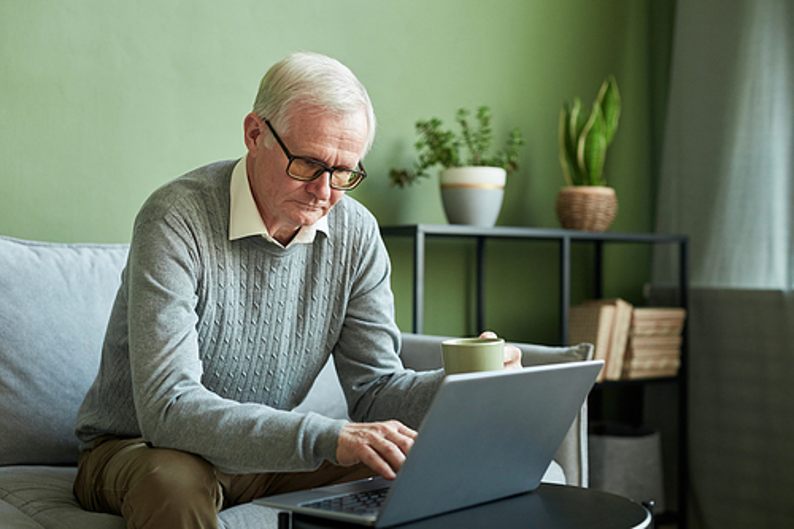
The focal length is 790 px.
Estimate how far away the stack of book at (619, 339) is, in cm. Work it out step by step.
Endpoints: (567, 339), (682, 339)
Actual size ≈ 37.3 cm
Size in the image = 682 − 567 = 115 px
Distance = focal length × actual size ÷ size in the image = 790 × 37.3 ÷ 115 = 256.2 cm
